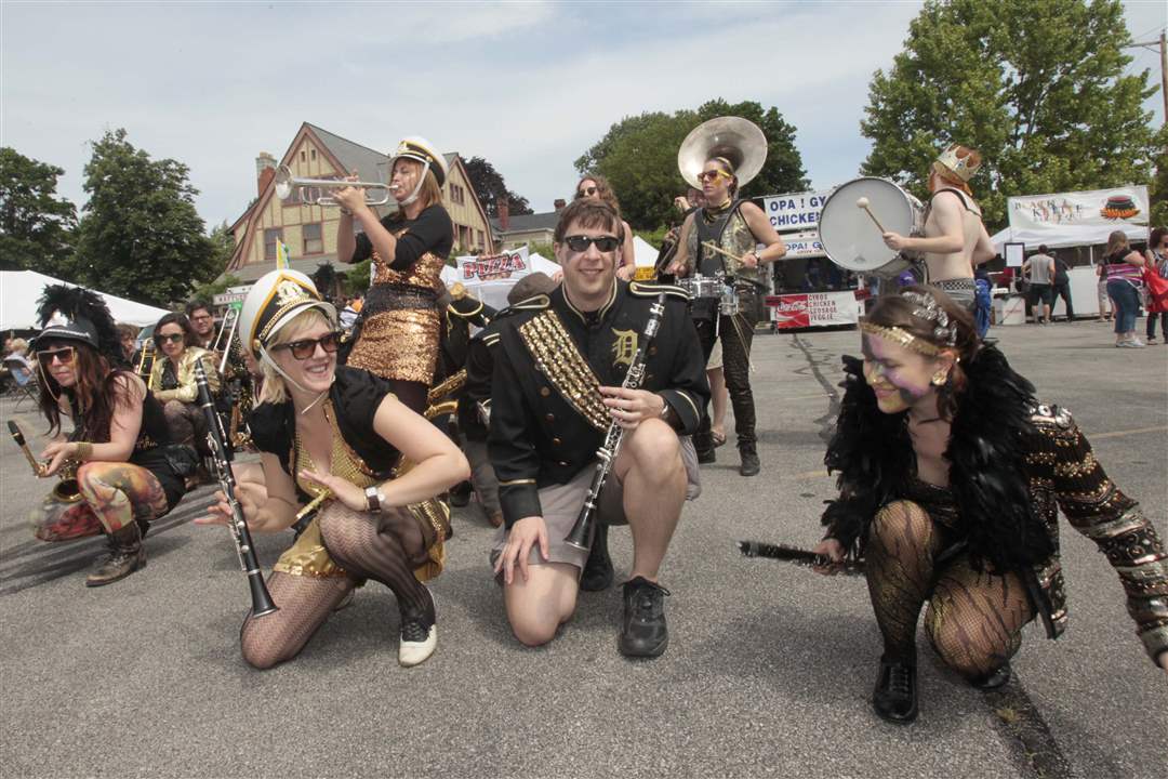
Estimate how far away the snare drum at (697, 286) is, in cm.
425.0
